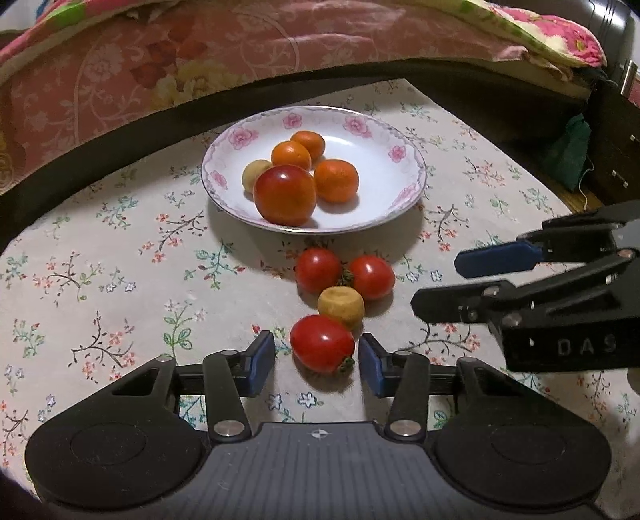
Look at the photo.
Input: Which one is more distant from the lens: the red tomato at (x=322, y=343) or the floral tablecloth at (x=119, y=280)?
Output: floral tablecloth
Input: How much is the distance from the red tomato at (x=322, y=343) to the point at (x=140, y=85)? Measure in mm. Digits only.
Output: 285
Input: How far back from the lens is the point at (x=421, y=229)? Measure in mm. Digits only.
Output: 229
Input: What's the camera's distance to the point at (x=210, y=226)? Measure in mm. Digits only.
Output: 221
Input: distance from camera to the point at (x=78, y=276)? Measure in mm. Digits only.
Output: 182
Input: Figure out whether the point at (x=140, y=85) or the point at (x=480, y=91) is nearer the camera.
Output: point at (x=140, y=85)
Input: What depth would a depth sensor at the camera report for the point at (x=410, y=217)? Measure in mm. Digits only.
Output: 237
